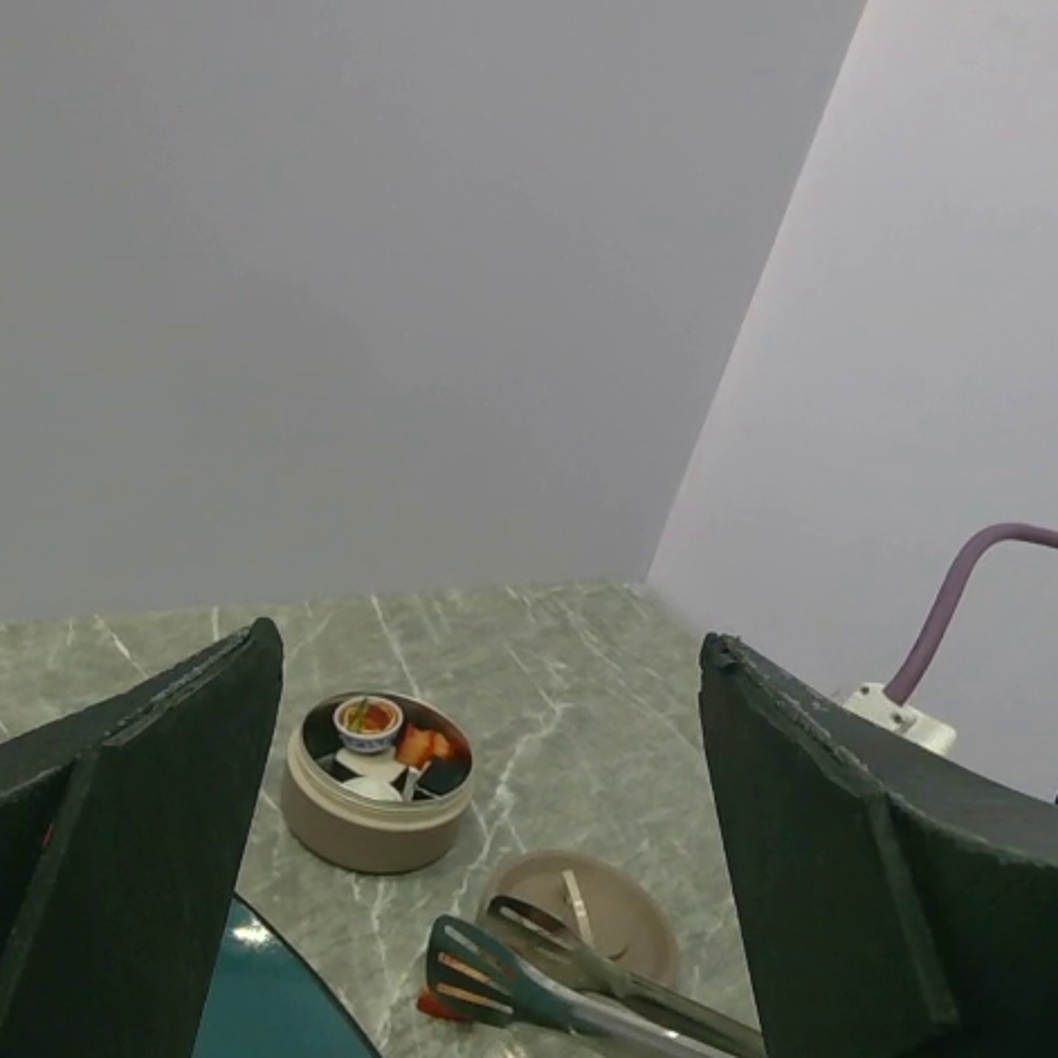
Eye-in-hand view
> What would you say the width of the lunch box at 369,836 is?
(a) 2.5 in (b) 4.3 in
(b) 4.3 in
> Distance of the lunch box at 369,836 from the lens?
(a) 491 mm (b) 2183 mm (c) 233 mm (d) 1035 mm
(a) 491 mm
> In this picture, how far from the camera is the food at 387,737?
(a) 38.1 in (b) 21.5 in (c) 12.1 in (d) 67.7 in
(b) 21.5 in
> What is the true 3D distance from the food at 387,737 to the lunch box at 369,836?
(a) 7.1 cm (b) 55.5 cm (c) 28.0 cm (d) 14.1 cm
(a) 7.1 cm
